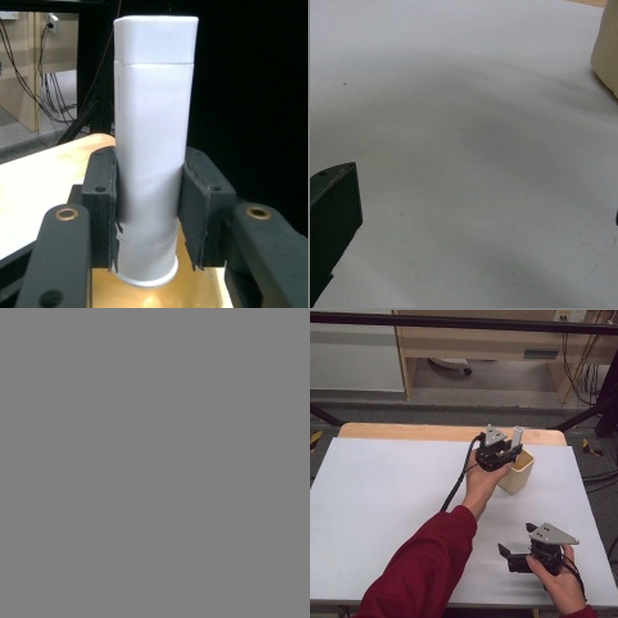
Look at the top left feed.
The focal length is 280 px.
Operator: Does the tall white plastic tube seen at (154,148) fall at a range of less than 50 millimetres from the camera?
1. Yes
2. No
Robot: 2
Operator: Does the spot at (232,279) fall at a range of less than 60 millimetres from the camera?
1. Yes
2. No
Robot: 2
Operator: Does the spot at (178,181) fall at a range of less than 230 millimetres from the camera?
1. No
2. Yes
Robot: 2
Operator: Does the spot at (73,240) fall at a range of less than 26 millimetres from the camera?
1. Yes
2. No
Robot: 2
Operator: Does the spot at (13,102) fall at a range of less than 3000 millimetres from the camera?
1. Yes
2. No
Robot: 1
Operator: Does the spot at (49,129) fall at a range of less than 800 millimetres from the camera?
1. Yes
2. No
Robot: 2
